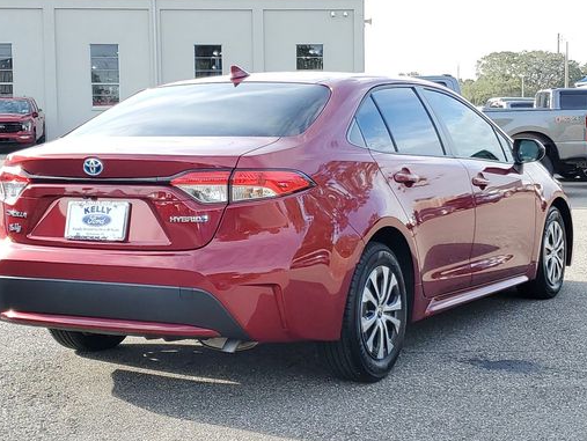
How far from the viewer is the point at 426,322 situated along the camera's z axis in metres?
6.77

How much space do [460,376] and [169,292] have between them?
1.66 meters

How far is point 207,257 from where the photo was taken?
457 centimetres

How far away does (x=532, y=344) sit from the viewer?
20.0ft

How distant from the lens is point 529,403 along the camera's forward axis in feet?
15.9

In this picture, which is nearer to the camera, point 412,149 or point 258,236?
point 258,236

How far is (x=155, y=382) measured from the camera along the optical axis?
17.1 feet

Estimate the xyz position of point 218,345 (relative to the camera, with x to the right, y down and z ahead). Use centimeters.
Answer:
(-35, 57, 477)

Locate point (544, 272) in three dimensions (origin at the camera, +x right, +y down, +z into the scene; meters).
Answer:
(1.79, 0.37, 7.44)

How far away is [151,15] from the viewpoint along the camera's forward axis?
38666 millimetres

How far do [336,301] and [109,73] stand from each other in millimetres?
35225

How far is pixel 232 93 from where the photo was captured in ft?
18.4

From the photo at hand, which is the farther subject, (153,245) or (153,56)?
(153,56)

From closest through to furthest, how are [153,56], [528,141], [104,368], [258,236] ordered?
1. [258,236]
2. [104,368]
3. [528,141]
4. [153,56]

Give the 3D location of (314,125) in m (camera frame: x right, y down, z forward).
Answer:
(0.10, -0.46, 5.08)

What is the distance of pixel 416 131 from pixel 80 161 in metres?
2.07

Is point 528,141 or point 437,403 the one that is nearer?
point 437,403

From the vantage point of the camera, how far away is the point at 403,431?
442 cm

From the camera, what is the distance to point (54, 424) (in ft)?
14.9

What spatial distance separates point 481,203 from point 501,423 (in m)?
2.15

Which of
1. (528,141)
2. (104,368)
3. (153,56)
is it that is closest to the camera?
(104,368)

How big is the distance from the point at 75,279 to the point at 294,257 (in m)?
1.01

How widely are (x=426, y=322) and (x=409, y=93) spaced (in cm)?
157
